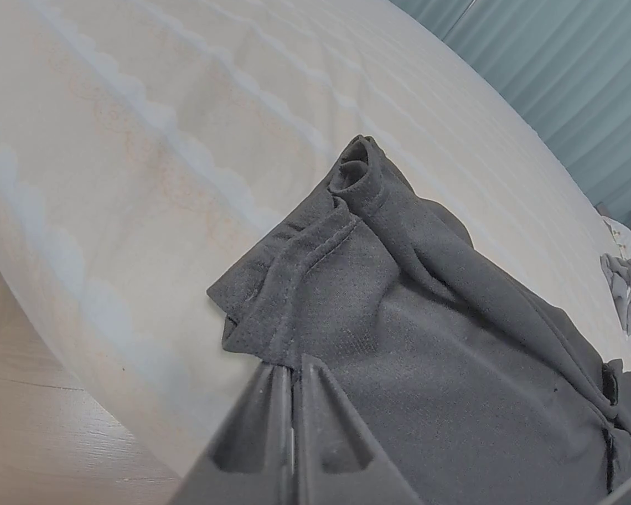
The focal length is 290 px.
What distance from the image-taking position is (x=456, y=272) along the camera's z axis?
0.475ft

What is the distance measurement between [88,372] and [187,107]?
0.138 metres

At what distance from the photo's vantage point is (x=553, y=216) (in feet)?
1.371

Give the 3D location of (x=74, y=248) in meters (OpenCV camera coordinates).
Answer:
(-0.091, 0.001, 0.088)

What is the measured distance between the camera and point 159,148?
119mm

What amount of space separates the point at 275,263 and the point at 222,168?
0.192 feet

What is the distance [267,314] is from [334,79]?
0.744 feet

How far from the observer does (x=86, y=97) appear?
10.7 centimetres

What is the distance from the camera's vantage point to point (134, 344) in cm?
8.9

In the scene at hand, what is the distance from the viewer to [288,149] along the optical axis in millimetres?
162

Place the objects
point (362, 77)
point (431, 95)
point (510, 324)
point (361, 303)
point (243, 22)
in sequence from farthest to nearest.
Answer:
point (431, 95) → point (362, 77) → point (243, 22) → point (510, 324) → point (361, 303)

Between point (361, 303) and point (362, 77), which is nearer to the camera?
point (361, 303)

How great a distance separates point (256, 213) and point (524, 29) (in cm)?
170.7

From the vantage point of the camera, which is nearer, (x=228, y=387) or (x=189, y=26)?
(x=228, y=387)

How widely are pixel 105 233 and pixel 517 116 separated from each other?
128.1 centimetres

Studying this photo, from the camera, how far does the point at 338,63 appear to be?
0.258m

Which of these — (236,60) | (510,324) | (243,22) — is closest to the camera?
(510,324)

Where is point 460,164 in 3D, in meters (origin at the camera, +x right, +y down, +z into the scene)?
(0.159, -0.091, 0.285)

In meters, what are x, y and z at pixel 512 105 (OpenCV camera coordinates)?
(1.063, -0.739, 1.227)

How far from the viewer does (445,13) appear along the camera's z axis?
1089mm

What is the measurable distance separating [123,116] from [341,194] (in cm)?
11.7

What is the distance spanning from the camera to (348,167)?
146 millimetres

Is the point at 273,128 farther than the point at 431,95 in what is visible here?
No
